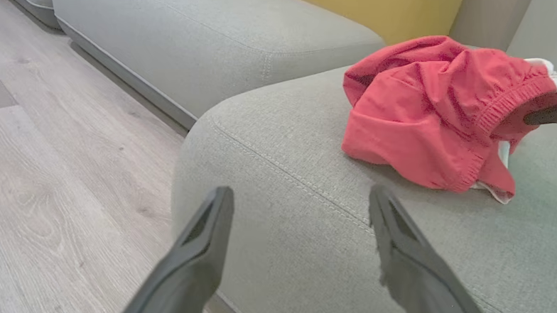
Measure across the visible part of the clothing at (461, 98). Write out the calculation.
True span: about 12.6 cm
Opposite edges: (440, 189), (474, 49)
Apparent span = sqrt((474 - 440)^2 + (189 - 49)^2) = 144 px
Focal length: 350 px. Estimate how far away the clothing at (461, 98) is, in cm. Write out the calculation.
Depth = focal length * true span / apparent span = 350 * 12.6 / 144 = 30.6 cm
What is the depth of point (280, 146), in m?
0.389
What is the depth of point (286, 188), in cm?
35.9
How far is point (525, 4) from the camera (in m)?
1.228
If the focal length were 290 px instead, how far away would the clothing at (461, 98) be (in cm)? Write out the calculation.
Depth = focal length * true span / apparent span = 290 * 12.6 / 144 = 25.4 cm
